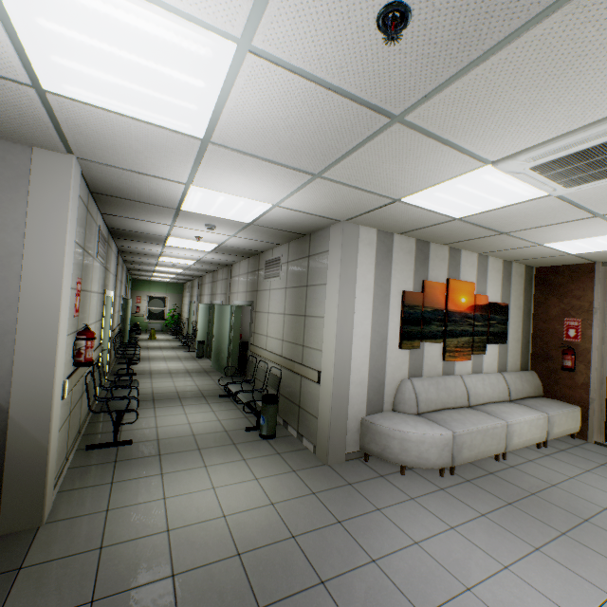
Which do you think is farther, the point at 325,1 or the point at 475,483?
the point at 475,483

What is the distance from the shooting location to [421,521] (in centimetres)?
306

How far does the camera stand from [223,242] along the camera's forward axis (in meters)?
6.11

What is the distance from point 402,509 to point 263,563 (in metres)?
1.59

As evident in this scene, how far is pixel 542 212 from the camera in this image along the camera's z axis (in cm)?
335

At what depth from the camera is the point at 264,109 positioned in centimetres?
192

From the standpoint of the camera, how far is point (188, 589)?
7.10 ft

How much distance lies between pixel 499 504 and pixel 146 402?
19.6 ft

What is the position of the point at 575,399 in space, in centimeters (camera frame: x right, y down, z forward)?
(515, 182, 575)

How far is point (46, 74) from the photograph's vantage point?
174 centimetres

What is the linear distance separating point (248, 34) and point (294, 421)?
15.8ft

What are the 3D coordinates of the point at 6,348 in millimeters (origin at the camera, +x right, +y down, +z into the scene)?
(-2514, 381, 2566)

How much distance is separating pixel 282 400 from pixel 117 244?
527 cm

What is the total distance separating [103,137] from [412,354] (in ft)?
15.1

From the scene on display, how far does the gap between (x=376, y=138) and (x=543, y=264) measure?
5.84 meters

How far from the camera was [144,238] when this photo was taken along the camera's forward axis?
6.19 meters

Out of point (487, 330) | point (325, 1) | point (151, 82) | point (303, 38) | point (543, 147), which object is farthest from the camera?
point (487, 330)

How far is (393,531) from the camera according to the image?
2.88 meters

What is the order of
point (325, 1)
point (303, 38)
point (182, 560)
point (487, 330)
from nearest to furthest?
point (325, 1) < point (303, 38) < point (182, 560) < point (487, 330)

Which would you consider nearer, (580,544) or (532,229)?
(580,544)

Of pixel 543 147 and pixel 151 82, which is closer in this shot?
pixel 151 82

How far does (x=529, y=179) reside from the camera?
250 cm

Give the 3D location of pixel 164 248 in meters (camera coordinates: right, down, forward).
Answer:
(-3.29, -1.31, 7.19)
